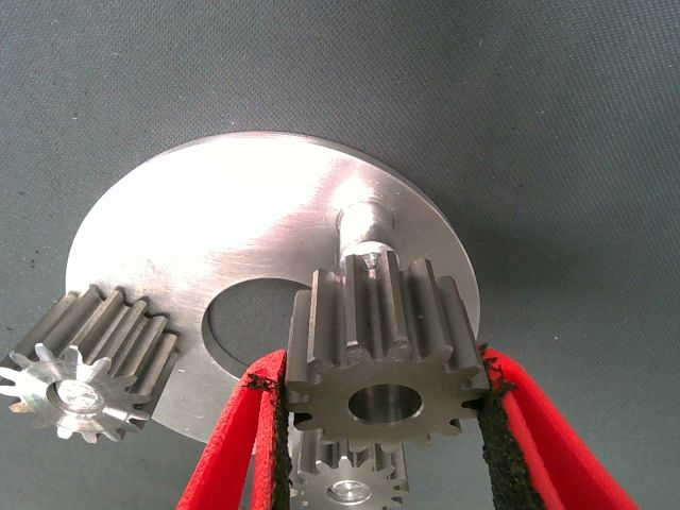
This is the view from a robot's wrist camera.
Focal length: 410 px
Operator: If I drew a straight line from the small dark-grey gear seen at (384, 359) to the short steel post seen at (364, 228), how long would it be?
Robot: 1.6 inches
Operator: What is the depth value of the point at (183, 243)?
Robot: 4.8 inches
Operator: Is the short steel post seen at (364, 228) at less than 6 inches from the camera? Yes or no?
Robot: yes
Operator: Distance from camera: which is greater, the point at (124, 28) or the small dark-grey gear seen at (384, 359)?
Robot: the point at (124, 28)
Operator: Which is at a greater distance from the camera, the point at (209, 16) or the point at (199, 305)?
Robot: the point at (199, 305)
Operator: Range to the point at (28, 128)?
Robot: 4.3 inches
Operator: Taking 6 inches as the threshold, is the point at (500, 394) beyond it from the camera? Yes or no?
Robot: no
